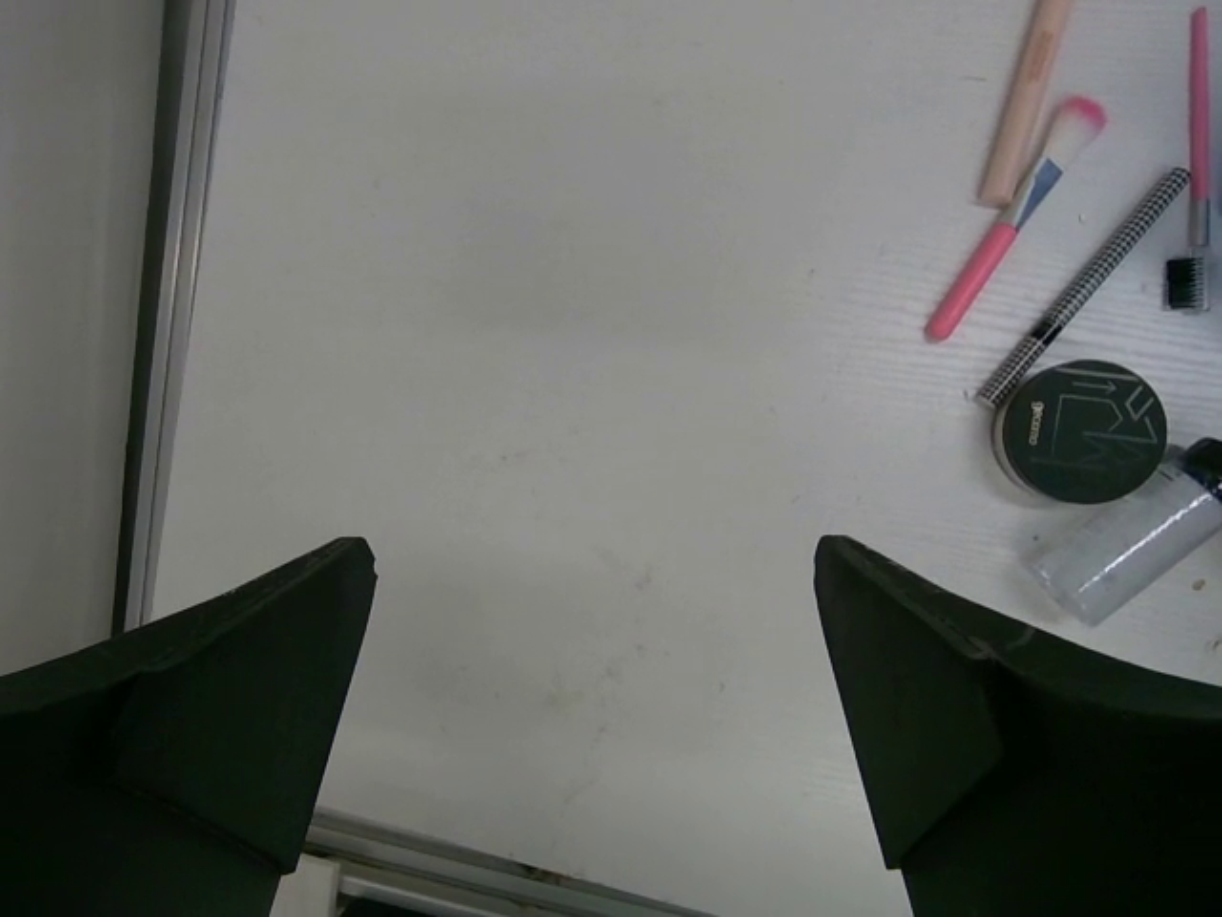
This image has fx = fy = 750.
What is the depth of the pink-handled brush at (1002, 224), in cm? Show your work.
True size ≈ 12.4 cm
Edge pixels: (926, 328), (1094, 101)
Size in the image = √((1094 − 926)² + (328 − 101)²) = 282 px
Distance = focal length × true size / size in the image = 750 × 12.4 / 282 = 33.0 cm
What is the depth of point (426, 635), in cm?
40.1
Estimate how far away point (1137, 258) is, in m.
0.336
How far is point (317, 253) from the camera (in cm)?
41.0
